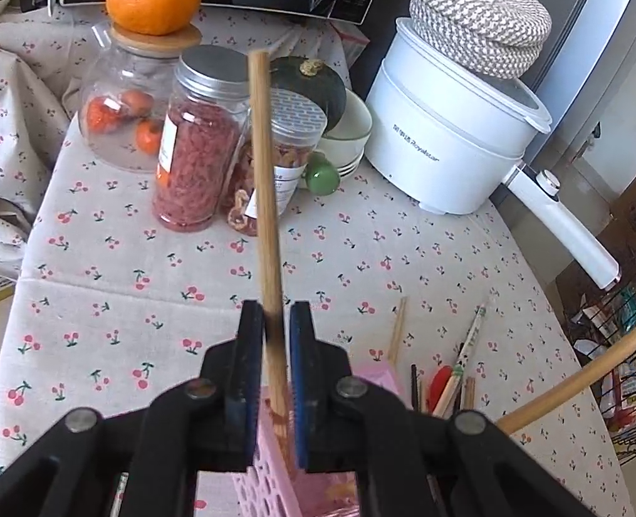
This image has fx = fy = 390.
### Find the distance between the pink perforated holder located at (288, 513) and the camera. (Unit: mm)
126 mm.

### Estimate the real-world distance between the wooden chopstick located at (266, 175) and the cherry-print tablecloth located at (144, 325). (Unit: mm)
191 mm.

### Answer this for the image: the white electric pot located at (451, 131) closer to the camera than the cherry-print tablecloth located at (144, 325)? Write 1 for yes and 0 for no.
0

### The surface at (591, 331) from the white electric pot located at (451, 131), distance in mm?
494 mm.

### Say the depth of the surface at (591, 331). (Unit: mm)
574 mm.

